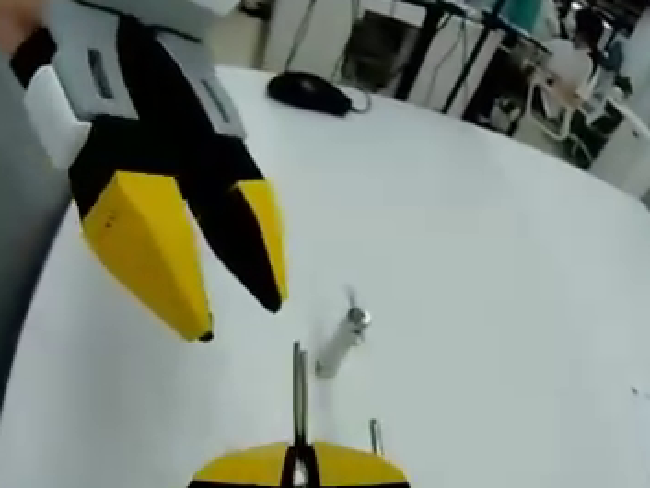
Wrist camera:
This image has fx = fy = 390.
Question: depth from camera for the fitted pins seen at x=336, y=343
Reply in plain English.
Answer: The camera is 218 mm from the fitted pins seen at x=336, y=343.

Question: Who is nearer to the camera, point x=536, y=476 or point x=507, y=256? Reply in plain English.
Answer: Looks like point x=536, y=476.

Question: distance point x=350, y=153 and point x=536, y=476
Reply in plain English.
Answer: Close to 366 mm.

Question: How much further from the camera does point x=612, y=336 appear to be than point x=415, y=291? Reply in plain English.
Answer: Looks like 58 mm.

